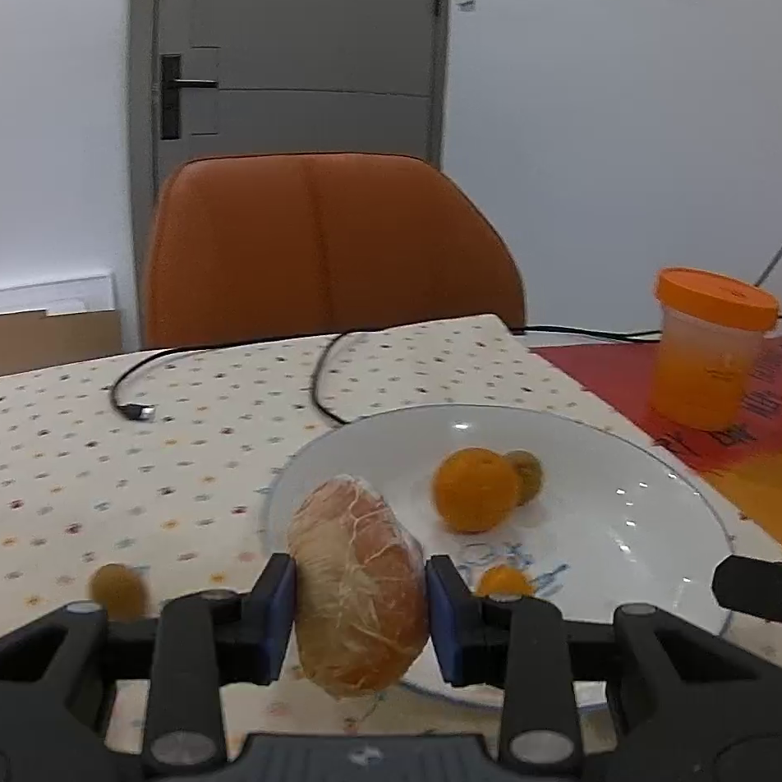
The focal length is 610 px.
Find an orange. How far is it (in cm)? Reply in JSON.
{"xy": [477, 485], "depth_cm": 28.0}
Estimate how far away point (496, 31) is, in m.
1.29
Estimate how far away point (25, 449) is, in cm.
35.4
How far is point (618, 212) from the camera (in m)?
1.06
